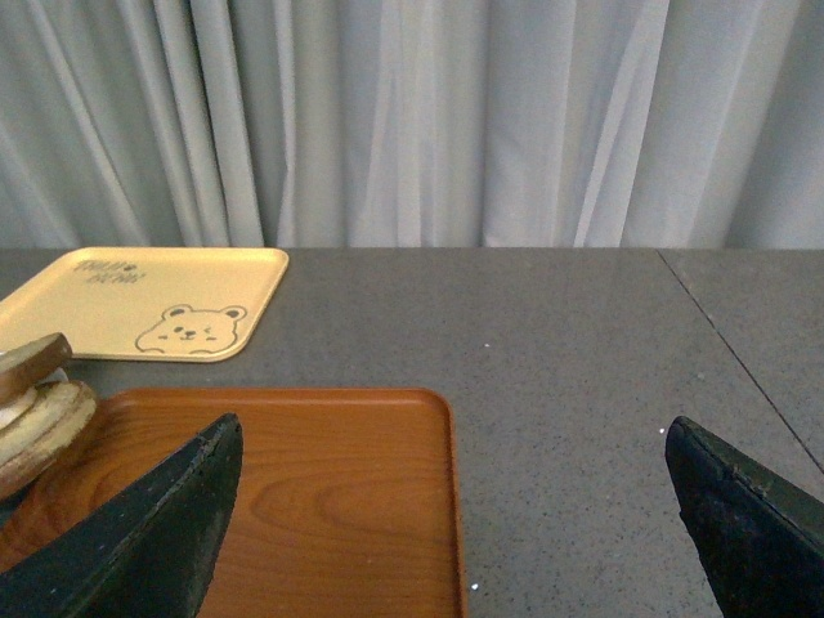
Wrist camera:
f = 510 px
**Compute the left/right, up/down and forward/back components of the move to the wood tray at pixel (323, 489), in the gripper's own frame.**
73 millimetres to the left; 227 millimetres down; 182 millimetres forward

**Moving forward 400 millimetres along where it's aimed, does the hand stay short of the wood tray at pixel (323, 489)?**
nope

